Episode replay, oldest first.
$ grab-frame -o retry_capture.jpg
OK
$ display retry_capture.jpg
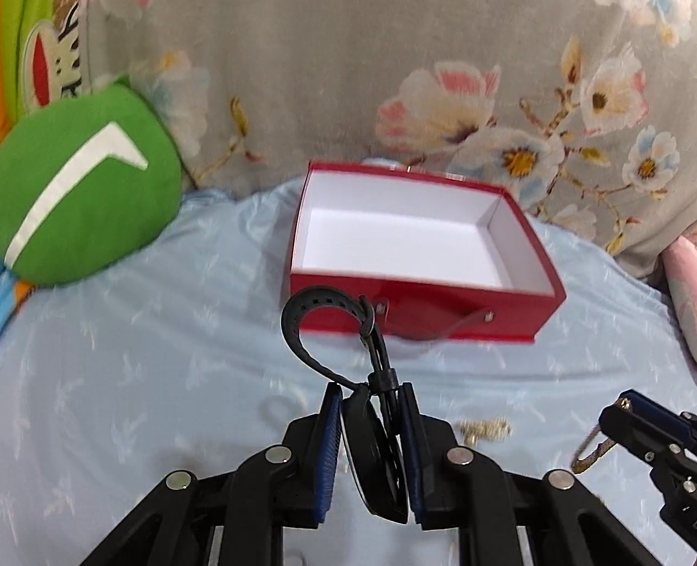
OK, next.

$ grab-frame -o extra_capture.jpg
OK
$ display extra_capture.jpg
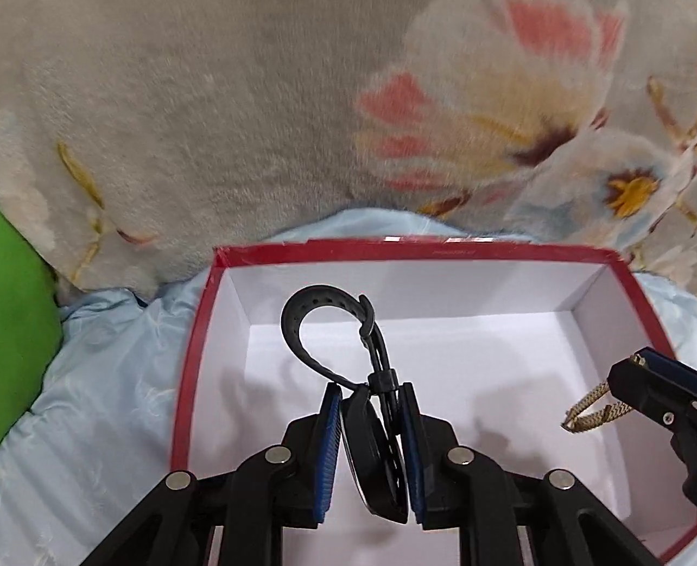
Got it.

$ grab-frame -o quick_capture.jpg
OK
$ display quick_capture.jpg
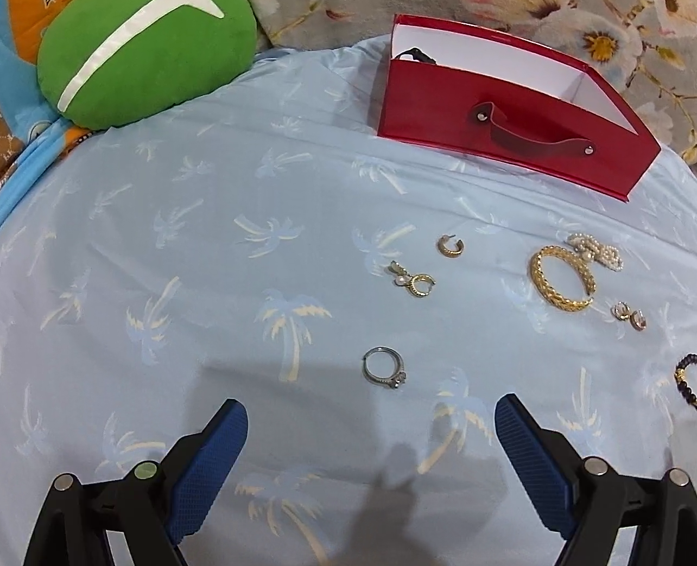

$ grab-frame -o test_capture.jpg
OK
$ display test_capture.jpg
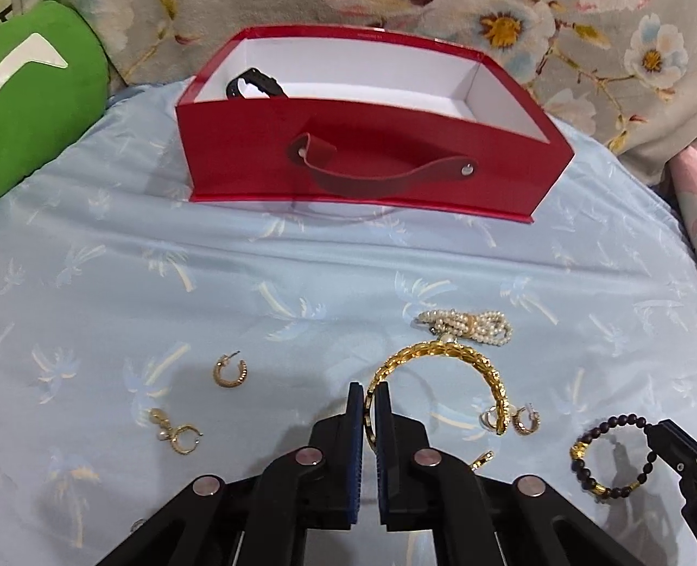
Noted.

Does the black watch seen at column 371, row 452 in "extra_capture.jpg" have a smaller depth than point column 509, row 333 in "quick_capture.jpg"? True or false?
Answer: True
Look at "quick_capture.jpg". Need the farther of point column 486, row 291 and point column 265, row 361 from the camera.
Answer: Point column 486, row 291
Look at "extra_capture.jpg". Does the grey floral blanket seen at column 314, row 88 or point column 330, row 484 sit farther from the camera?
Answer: The grey floral blanket seen at column 314, row 88
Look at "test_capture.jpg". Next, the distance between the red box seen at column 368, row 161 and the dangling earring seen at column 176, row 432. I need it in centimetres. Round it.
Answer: 22 cm
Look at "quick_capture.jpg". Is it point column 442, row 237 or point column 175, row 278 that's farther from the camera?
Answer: Point column 442, row 237
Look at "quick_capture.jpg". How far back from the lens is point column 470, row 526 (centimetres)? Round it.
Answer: 12 cm
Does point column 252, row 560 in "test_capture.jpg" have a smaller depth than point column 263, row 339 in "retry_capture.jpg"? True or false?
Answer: True
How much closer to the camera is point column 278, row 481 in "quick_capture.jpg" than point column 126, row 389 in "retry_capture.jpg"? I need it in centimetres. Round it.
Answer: 15 cm
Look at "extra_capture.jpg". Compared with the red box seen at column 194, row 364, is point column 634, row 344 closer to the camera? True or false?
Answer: False
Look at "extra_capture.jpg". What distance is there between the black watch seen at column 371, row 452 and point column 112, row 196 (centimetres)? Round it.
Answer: 26 cm
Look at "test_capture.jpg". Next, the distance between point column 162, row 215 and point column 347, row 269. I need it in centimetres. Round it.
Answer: 16 cm
